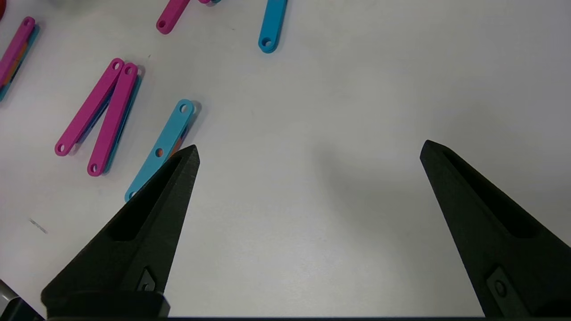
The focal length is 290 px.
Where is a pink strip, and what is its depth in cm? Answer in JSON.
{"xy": [127, 77], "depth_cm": 31.3}
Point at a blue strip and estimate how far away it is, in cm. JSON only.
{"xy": [173, 132], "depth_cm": 28.5}
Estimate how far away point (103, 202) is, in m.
0.308
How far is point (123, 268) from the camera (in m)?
0.069
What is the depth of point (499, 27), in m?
0.233
